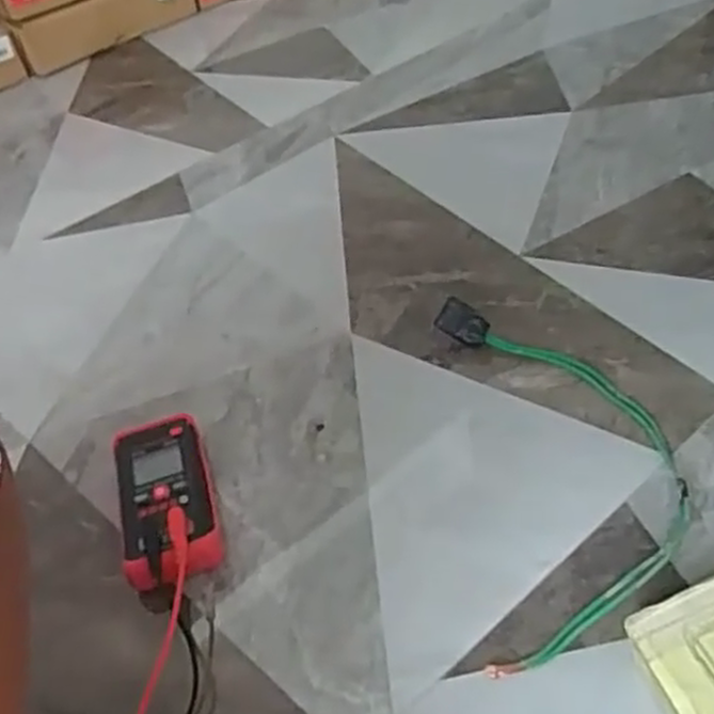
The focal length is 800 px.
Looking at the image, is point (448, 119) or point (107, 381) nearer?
point (107, 381)

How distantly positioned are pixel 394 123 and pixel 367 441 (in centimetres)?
47.9

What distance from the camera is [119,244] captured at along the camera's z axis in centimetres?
80.9

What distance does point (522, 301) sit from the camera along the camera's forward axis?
2.232ft

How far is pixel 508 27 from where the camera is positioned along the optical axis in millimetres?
1104

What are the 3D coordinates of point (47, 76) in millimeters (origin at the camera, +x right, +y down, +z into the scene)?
(-457, -414, 1167)

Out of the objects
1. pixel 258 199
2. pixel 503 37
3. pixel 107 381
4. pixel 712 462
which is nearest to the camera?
pixel 712 462

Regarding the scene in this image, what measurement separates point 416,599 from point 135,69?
904 millimetres

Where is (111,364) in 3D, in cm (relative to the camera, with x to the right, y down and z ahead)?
(-20.7, 0.5, 68.9)

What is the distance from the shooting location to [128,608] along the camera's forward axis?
53.1 cm

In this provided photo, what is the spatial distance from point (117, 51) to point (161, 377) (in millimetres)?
725

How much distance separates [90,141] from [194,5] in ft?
1.333

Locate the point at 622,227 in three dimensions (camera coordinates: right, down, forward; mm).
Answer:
(245, -119, 727)

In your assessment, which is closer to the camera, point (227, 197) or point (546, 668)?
point (546, 668)

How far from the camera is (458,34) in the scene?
1.081 meters

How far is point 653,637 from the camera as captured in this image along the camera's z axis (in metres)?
0.421

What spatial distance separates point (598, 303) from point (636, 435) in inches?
5.69

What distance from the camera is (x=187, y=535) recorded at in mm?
519

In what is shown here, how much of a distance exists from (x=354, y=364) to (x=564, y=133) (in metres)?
0.405

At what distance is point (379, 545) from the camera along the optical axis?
0.532 metres

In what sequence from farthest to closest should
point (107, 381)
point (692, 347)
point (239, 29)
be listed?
point (239, 29), point (107, 381), point (692, 347)

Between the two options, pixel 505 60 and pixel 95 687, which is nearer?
pixel 95 687

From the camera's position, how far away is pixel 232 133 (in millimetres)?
953
